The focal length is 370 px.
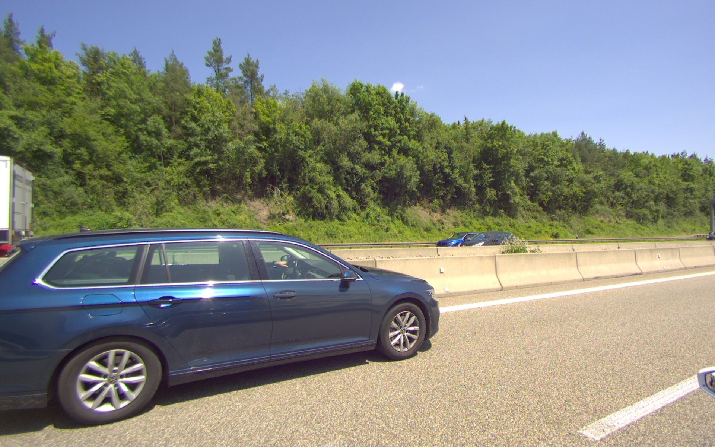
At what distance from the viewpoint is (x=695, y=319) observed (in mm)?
6068

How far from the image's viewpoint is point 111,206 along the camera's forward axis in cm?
2837

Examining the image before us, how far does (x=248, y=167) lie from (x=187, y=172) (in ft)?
17.9

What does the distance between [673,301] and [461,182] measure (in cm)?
4210

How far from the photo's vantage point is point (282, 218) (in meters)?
34.4

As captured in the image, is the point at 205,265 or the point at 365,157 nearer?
the point at 205,265

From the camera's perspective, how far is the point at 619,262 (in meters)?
12.2

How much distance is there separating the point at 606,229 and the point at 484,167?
26264 mm

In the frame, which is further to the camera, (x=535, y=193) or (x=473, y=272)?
(x=535, y=193)

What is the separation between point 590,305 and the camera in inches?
275

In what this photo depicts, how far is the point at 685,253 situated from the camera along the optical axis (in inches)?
587

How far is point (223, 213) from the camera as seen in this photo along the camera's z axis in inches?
1241

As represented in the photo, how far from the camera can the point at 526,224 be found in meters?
52.4

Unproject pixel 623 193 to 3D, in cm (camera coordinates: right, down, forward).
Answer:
(5174, -618, 7206)

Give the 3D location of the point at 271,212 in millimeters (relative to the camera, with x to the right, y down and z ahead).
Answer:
(-8347, -1266, 34364)

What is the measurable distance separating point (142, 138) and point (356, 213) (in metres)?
20.7

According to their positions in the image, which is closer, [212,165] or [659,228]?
[212,165]

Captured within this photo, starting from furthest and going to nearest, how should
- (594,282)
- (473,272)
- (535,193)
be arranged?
(535,193), (594,282), (473,272)

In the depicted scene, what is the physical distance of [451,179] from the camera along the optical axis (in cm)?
4903

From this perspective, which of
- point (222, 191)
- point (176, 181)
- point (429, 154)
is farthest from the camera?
point (429, 154)

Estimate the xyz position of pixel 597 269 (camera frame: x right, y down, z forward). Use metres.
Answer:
(7.28, 1.29, 11.24)

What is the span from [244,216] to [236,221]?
1051mm

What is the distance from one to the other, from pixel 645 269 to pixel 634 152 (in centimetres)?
8412
